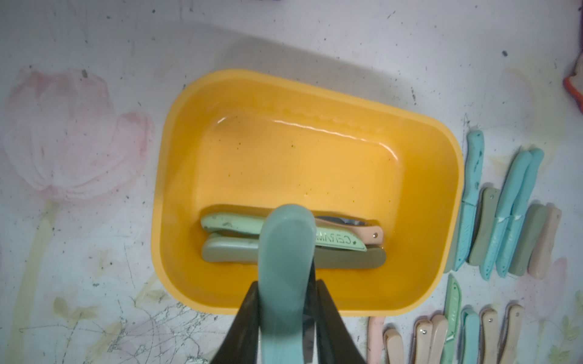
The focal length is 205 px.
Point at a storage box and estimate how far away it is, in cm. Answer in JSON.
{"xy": [284, 151], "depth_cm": 20.8}
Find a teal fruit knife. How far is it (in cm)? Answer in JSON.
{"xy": [286, 248], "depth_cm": 8.5}
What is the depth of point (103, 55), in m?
0.173
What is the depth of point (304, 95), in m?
0.151
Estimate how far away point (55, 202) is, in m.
0.177
